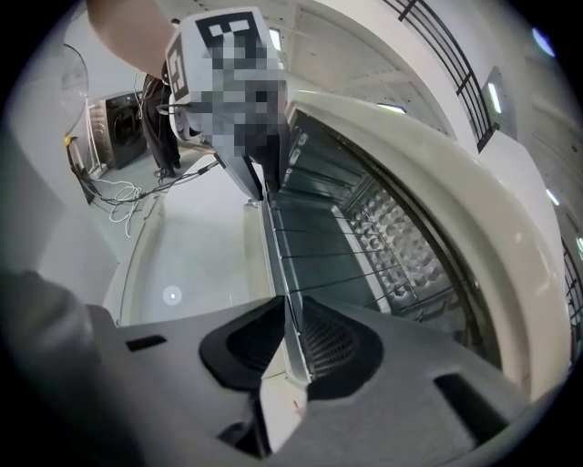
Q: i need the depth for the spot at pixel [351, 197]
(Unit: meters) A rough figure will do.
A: 0.36 m
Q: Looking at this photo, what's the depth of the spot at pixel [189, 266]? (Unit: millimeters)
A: 189 mm
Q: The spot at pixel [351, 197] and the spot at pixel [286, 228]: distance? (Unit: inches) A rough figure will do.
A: 9 in
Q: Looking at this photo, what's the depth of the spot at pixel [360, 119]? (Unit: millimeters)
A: 65 mm
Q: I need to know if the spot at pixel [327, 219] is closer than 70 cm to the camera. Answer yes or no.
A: yes
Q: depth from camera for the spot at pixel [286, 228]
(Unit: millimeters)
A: 251 mm
